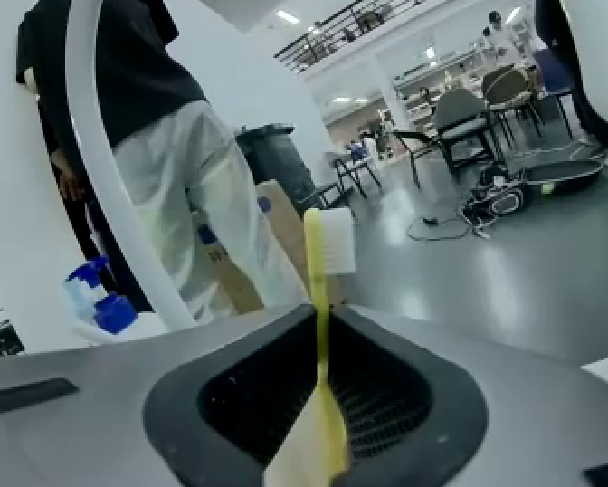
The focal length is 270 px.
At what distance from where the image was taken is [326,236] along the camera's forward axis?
0.11 m

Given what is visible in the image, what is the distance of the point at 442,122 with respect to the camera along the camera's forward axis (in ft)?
6.48

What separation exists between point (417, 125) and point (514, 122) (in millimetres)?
2048

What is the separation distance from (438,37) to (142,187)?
19.150 ft

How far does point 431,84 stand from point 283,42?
376.4 cm

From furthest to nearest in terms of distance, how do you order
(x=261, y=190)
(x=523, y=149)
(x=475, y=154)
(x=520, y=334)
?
(x=475, y=154) > (x=523, y=149) > (x=261, y=190) > (x=520, y=334)

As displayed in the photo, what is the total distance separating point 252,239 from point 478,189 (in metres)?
1.50

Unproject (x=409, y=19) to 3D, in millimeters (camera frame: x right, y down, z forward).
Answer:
(2020, -4187, 3814)

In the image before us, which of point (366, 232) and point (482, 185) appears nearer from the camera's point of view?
point (482, 185)

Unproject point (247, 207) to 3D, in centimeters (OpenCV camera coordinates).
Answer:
(-15.0, -9.2, 70.9)

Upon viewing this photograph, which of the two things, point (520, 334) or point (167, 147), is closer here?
point (167, 147)

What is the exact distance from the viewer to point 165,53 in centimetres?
56.6

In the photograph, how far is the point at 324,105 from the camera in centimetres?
539.0

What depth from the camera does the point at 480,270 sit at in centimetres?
102.7

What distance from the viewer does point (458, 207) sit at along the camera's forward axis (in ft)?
5.60

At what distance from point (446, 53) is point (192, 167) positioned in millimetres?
5742

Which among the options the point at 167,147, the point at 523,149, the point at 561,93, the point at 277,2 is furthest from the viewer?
the point at 277,2

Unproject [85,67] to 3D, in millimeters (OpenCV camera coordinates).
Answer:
(-112, -80, 98)

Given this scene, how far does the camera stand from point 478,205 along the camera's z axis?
4.547ft

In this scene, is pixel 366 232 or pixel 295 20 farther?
pixel 295 20

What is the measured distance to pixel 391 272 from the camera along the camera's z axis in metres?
1.44

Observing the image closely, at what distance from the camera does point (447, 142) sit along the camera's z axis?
2.25 m

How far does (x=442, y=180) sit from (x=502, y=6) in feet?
13.98
